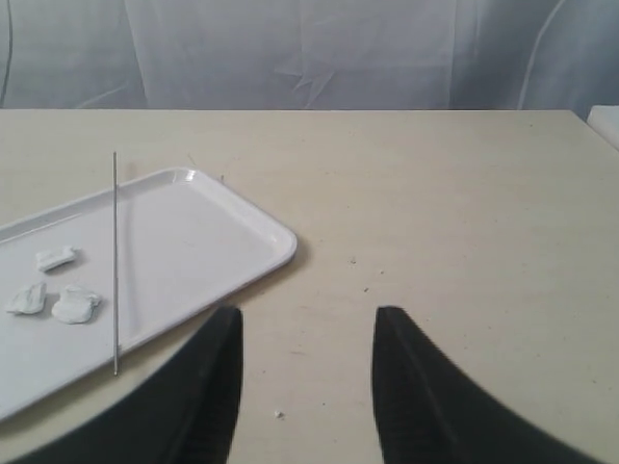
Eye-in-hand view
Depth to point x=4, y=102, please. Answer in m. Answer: 0.788
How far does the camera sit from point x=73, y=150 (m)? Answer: 0.573
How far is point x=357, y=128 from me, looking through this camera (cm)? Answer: 61.5
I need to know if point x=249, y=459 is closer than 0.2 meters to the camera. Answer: no
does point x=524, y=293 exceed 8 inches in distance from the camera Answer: yes
